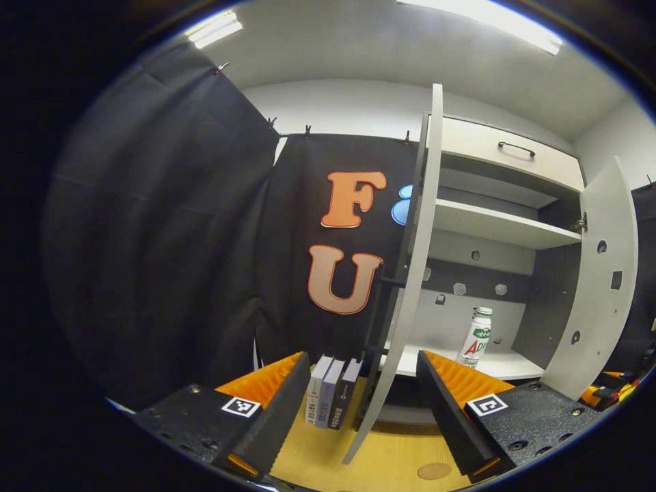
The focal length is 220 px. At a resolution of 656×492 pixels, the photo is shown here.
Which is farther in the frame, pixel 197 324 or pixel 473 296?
pixel 197 324

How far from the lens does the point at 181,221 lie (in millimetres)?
634

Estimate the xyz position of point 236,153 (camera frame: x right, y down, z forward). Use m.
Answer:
(-0.437, -0.471, 0.855)

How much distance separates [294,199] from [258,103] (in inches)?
46.46

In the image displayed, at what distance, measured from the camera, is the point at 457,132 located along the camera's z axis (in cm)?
45.0

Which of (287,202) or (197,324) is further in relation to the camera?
(287,202)

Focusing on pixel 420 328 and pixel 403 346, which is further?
pixel 420 328

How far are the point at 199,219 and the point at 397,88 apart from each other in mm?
1524

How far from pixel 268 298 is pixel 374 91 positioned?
1609 millimetres

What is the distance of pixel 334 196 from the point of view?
3.359ft

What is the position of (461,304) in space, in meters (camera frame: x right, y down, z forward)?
(0.440, 0.226, 0.608)

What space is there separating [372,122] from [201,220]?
109.2 cm

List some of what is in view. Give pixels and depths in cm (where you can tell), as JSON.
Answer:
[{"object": "dark handle", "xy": [516, 149], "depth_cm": 38.0}, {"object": "wooden tabletop", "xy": [400, 458]}, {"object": "white bottle", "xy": [475, 336], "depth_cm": 36.7}]

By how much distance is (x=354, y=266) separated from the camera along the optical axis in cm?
95.5

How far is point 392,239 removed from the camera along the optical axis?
921mm

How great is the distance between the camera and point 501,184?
490mm

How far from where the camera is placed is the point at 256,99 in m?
1.38

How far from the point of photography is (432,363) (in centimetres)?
11.3
